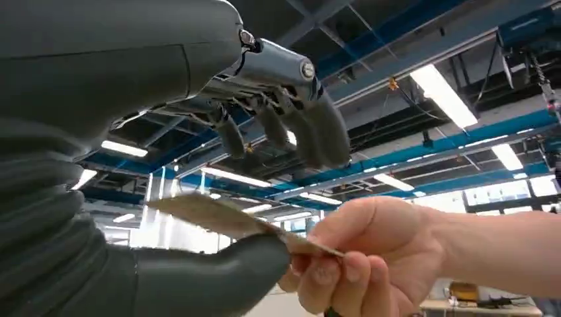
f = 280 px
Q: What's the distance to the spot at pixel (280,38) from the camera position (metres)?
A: Roughly 2.26 meters.
